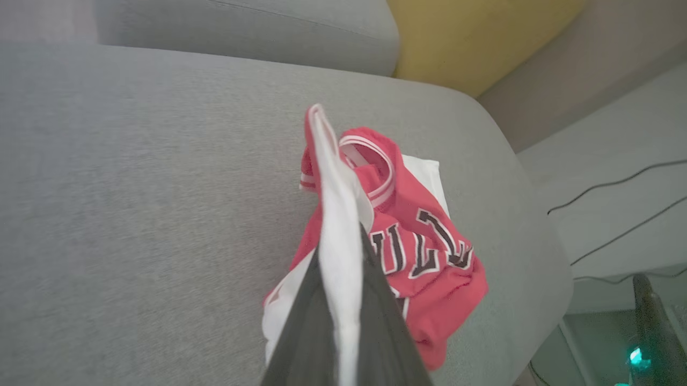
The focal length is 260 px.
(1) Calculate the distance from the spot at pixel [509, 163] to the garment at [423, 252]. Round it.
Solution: 0.49 metres
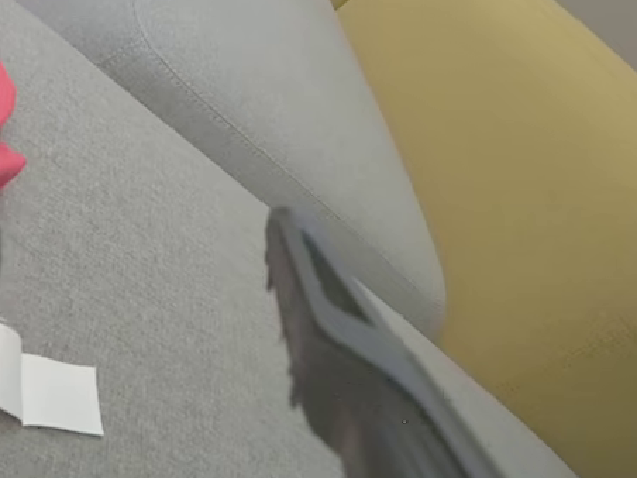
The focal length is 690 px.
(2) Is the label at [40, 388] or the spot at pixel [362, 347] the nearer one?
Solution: The spot at pixel [362, 347]
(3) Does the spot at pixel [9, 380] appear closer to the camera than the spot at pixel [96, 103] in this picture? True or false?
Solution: True
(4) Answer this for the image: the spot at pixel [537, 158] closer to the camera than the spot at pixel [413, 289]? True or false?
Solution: False
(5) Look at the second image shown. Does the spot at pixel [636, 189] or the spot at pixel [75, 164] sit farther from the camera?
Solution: The spot at pixel [636, 189]
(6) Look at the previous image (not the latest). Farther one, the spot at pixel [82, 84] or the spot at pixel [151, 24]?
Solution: The spot at pixel [151, 24]
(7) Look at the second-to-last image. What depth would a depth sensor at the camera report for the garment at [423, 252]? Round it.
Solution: 0.18 metres
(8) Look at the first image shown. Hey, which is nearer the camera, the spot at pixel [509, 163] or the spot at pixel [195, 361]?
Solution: The spot at pixel [195, 361]
